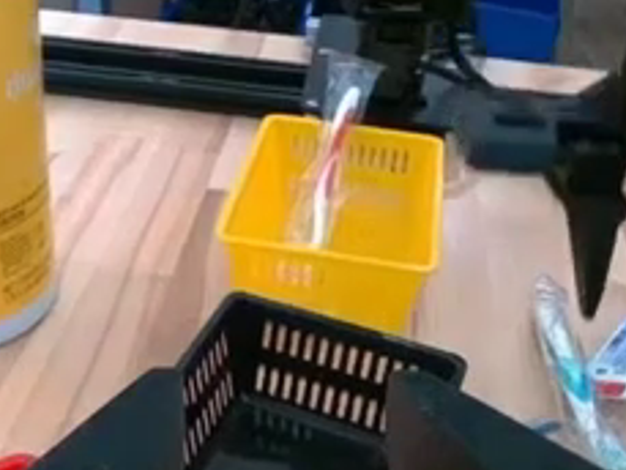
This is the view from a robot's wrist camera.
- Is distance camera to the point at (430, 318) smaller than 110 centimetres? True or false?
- True
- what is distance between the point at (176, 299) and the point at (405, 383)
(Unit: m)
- ~0.405 metres
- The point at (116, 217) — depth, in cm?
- ~56.2 centimetres
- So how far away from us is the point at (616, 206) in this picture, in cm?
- ~38.3 centimetres
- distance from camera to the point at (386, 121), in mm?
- ~672 millimetres
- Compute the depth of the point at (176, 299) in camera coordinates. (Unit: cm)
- ~49.6 centimetres
